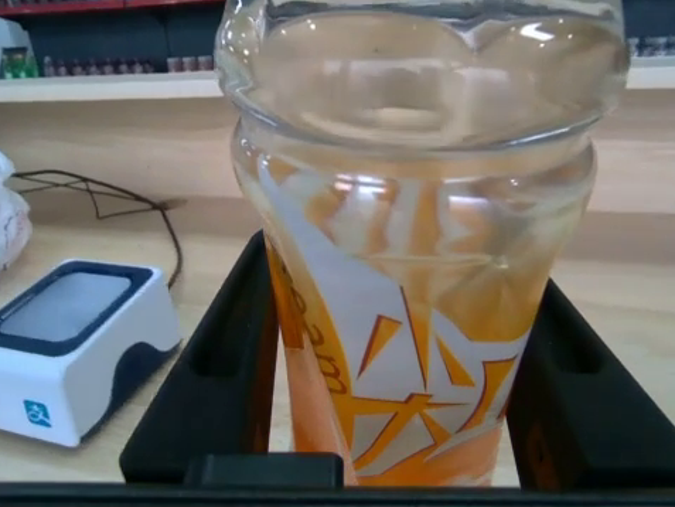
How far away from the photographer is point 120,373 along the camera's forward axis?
0.31 meters

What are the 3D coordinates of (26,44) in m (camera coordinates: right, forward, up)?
(-1.411, 2.119, 0.949)

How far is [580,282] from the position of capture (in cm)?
41.1

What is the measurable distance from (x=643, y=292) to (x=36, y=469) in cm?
46.4

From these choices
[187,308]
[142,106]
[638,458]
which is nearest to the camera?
[638,458]

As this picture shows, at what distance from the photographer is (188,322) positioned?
407 millimetres

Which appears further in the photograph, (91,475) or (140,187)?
(140,187)

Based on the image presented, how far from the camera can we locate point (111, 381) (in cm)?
30.5

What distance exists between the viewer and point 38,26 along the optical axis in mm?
2073

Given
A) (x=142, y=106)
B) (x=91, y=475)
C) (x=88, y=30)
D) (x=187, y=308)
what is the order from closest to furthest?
(x=91, y=475), (x=187, y=308), (x=142, y=106), (x=88, y=30)

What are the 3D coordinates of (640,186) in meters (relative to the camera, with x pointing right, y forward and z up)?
(0.346, 0.515, 0.077)

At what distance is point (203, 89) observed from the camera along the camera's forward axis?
53.6cm

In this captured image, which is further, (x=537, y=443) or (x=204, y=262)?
(x=204, y=262)

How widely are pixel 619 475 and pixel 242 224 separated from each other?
568mm

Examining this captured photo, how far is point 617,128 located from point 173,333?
496 mm

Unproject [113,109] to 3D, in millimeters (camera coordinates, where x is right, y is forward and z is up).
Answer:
(-319, 668, 206)

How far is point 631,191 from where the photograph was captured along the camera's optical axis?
520 millimetres

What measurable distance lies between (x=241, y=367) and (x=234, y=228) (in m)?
0.52

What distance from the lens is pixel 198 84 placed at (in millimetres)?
535

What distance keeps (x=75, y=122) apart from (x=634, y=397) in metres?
0.79

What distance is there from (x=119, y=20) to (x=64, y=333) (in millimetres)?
2131

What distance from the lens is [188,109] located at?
646mm
